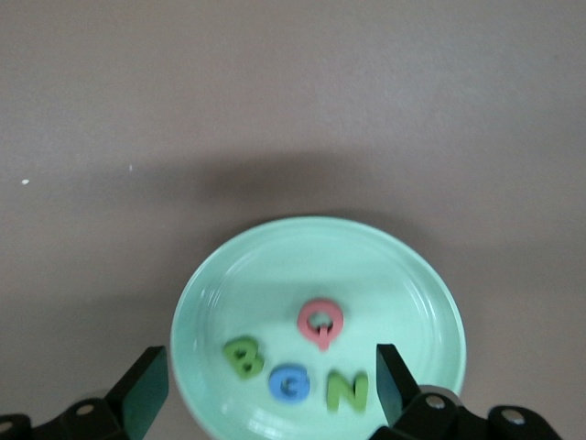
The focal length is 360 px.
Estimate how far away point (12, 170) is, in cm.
25.2
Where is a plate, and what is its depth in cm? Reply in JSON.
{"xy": [403, 276], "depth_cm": 23.4}
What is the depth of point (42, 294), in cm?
27.3
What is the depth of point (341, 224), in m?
0.218
